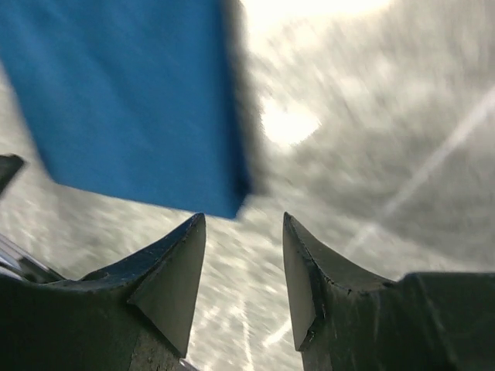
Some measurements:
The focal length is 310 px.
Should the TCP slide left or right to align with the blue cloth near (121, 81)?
Left.
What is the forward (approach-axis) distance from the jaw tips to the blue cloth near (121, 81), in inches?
4.0 in.
